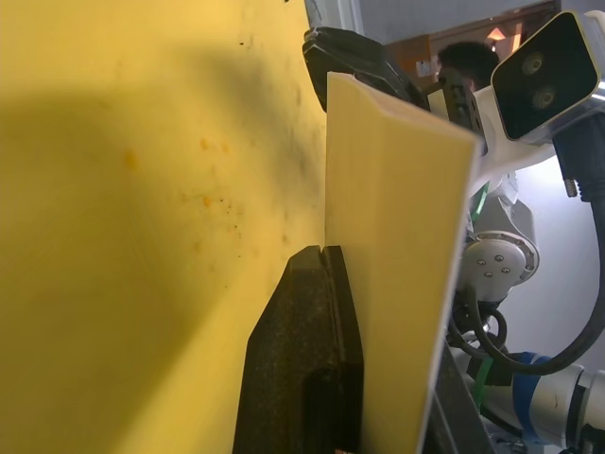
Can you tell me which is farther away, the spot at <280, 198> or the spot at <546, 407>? The spot at <546, 407>.
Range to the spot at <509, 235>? Approximately 9.7 in.
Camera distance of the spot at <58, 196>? Approximately 3.7 in.
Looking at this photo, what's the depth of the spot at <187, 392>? Approximately 5.0 in.
